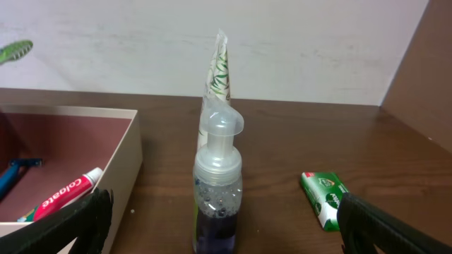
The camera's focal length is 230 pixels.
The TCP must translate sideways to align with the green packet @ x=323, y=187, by 138 mm right.
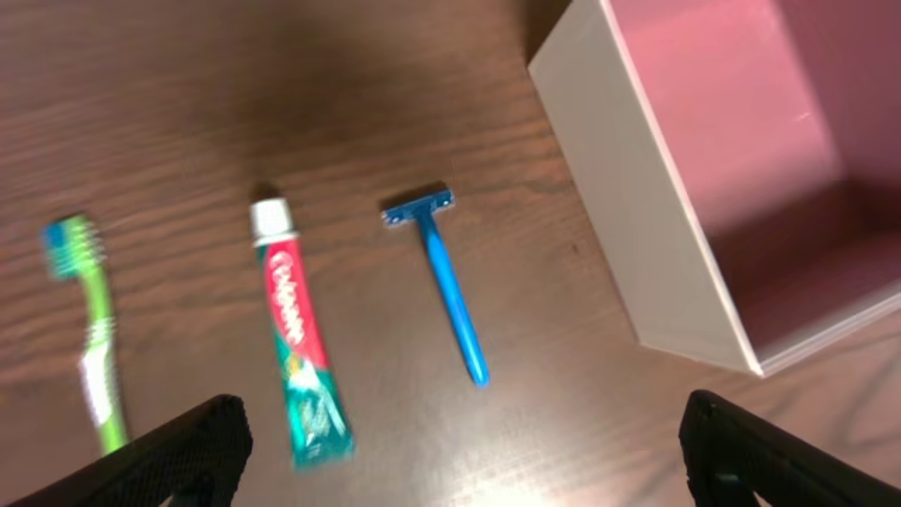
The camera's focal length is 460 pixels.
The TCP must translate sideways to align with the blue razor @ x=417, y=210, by 21 mm left.
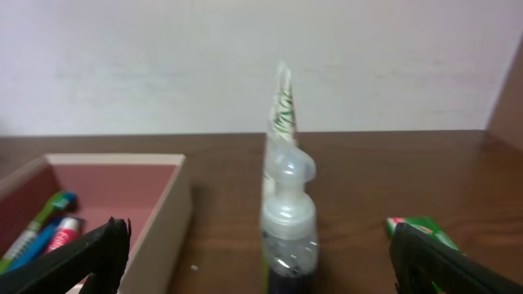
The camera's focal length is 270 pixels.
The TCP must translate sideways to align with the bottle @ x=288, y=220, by 20 mm right.
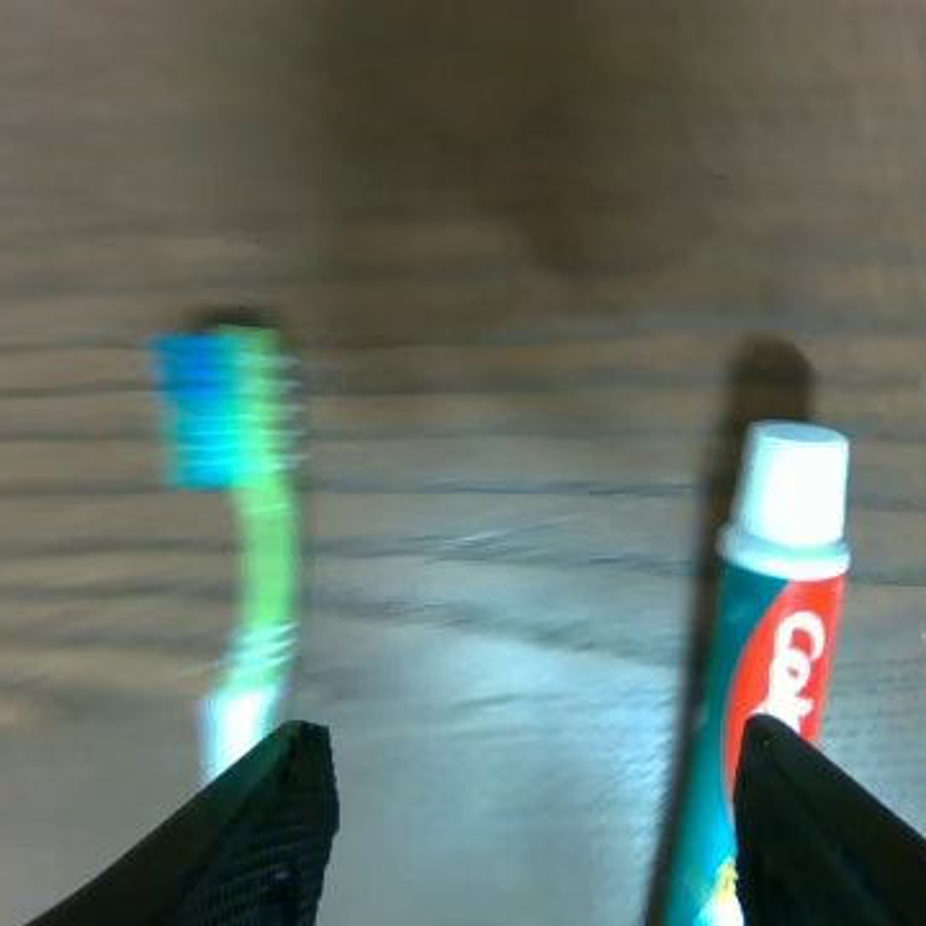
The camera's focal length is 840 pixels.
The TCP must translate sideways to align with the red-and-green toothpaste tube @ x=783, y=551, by 46 mm right.
